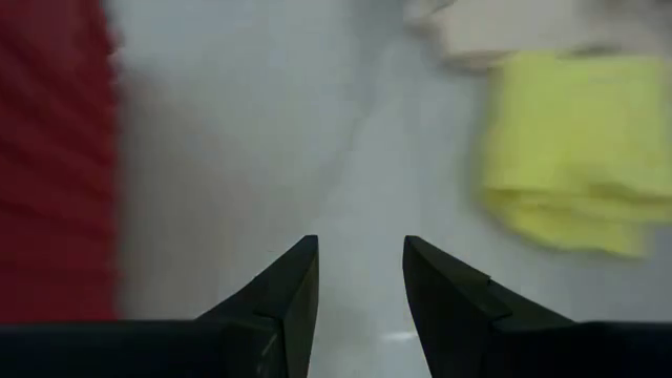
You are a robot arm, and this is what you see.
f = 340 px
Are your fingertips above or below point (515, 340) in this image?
Above.

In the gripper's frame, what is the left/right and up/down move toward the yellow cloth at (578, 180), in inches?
8.0 inches right, 1.5 inches down.

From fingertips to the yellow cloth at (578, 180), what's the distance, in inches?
11.0 inches.

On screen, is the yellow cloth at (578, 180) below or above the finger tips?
Above.

